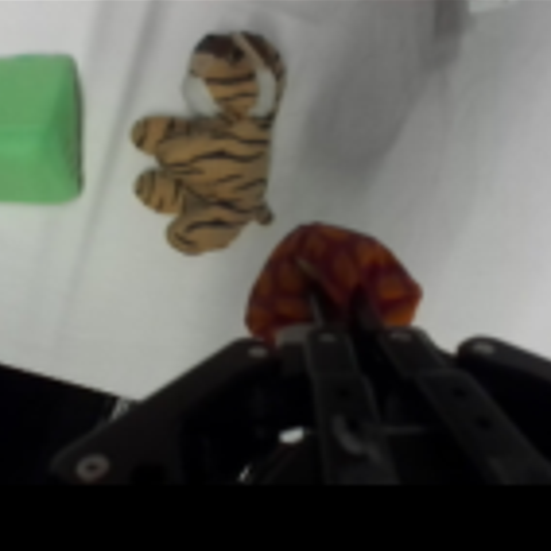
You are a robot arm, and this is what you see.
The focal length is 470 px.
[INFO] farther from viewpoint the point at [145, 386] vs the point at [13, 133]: point at [145, 386]
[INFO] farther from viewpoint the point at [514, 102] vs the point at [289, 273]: point at [514, 102]
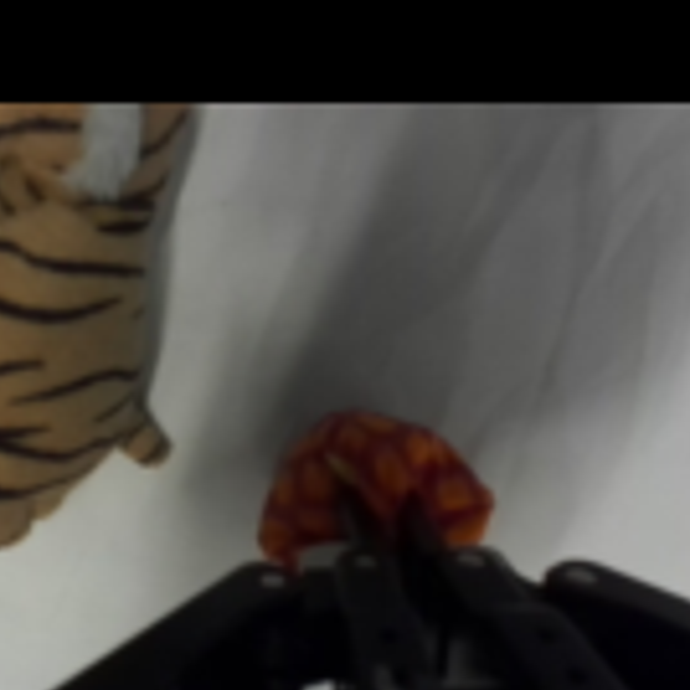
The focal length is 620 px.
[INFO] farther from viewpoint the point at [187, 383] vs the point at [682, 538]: point at [682, 538]
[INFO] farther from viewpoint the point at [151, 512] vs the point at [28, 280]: point at [151, 512]
